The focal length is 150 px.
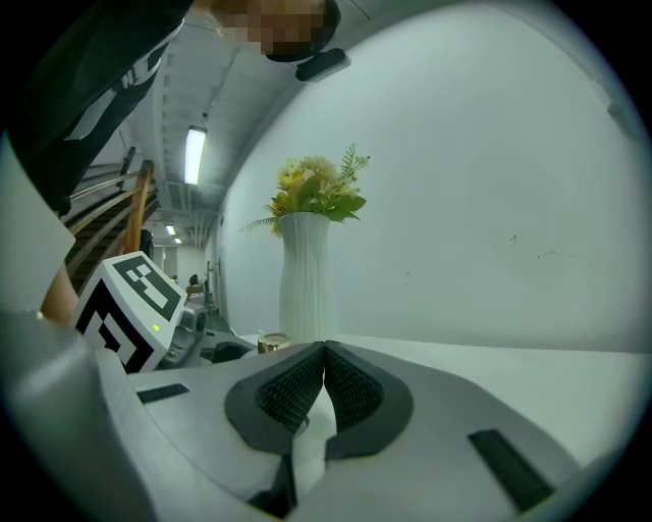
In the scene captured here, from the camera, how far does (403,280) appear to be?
1.204ft

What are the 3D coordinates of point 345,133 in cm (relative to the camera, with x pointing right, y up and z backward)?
(6.5, 47.4, -46.9)

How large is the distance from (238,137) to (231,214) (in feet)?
3.187

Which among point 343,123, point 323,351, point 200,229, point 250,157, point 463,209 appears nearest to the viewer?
point 323,351

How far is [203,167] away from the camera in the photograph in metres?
1.657

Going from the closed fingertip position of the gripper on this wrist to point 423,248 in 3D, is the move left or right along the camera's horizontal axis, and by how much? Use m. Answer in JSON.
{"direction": "right", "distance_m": 0.231}

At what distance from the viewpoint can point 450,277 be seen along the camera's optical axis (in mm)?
288

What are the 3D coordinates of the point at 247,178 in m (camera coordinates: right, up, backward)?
(-0.757, 0.770, -1.236)

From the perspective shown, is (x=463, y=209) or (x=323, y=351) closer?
(x=323, y=351)

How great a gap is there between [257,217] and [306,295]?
1012 mm

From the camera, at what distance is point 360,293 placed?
46.0 cm

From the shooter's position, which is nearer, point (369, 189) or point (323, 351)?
point (323, 351)

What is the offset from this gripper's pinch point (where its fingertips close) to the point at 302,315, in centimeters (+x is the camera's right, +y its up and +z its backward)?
(-2.6, -1.5, -8.1)

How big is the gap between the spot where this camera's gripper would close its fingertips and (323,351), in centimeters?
1.3

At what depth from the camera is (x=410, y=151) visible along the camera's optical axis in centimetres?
32.9

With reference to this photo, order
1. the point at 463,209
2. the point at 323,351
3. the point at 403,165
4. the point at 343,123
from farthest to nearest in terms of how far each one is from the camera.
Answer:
the point at 343,123 → the point at 403,165 → the point at 463,209 → the point at 323,351

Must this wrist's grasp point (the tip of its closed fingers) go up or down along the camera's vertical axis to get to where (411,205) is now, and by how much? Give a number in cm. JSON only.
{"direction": "up", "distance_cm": 19.2}

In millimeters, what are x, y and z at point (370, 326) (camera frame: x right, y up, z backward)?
(127, -198, -438)

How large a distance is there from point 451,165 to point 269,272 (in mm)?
924

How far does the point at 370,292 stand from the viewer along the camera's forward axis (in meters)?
0.436

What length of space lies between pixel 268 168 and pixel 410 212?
980mm

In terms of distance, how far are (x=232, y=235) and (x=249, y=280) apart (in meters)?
0.695

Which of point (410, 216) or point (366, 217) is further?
point (366, 217)

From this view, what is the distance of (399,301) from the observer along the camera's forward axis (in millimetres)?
377

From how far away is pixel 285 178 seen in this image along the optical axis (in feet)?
0.643

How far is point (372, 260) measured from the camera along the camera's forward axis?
431 millimetres

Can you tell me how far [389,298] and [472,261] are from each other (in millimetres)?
221
